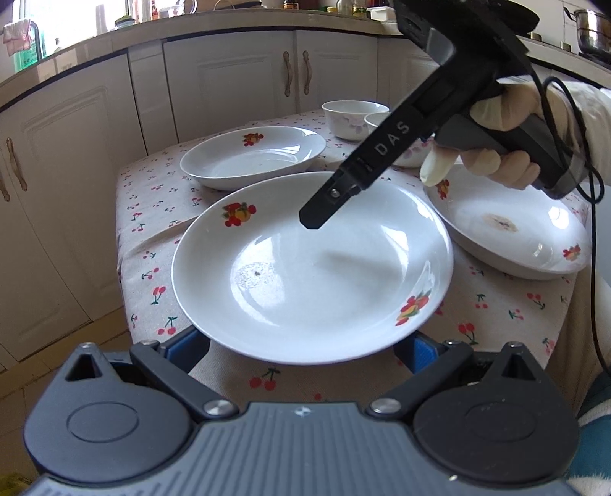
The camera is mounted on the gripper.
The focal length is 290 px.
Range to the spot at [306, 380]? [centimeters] Approx. 14 cm
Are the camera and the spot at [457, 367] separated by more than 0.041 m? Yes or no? Yes
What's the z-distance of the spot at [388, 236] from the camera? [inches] Approx. 8 in
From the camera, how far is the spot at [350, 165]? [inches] Approx. 5 in
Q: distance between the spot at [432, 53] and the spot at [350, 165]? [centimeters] Approx. 12 cm
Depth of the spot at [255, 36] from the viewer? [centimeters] Approx. 59 cm
